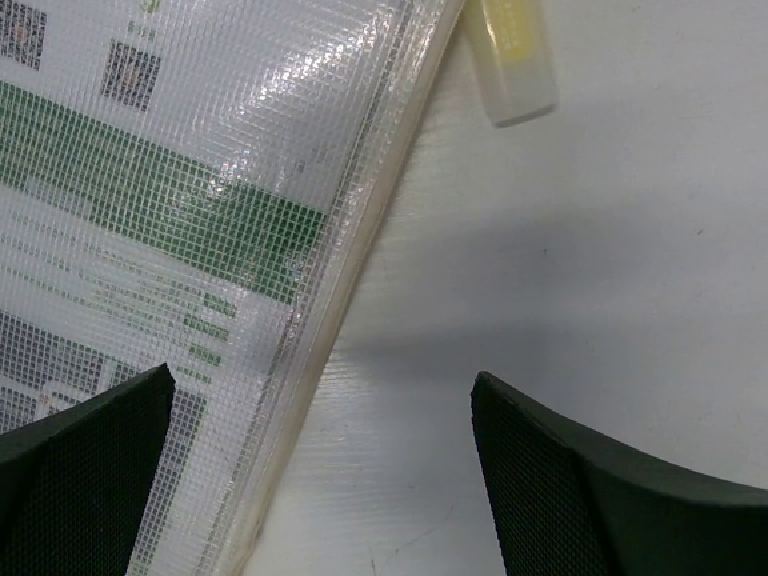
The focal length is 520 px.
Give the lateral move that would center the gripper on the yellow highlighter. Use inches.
2.3 inches right
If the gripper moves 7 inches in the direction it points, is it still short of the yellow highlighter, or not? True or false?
False
